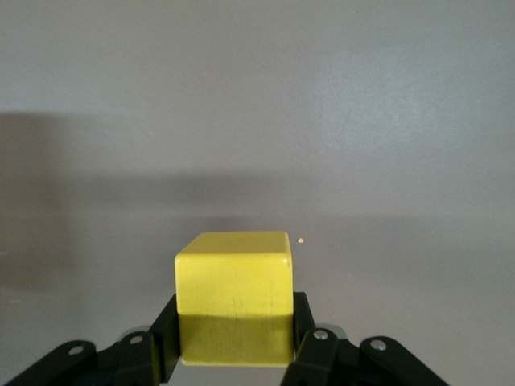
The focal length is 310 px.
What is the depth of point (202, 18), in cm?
26.3
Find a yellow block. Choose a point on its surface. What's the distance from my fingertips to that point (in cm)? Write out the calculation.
Where the fingertips would meet: pixel (238, 307), depth ≈ 16.4 cm
Yellow block: pixel (233, 275), depth ≈ 12.3 cm
Forward = object depth − fingertip depth = 12.3 − 16.4 = -4.1 cm
Right of the fingertips ≈ 0.1 cm
Down from the fingertips ≈ -2.8 cm
Total distance = √(forward² + right² + down²) = √((-4.1)² + 0.1² + (-2.8)²) = 5.0 cm
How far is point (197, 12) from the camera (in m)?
0.262
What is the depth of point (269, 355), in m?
0.126
